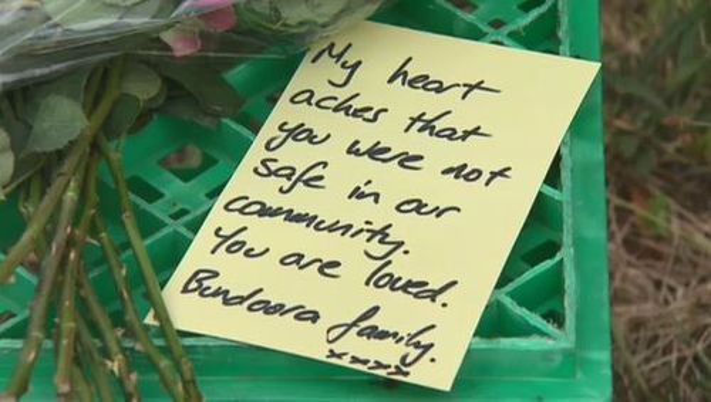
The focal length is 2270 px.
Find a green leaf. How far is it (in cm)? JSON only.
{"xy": [204, 87], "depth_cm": 92.5}
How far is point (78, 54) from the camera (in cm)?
89.4
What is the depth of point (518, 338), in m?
0.863
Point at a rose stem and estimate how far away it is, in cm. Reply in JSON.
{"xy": [71, 284], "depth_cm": 85.5}
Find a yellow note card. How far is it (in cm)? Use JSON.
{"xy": [381, 202], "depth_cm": 89.5}
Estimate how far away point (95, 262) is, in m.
0.895
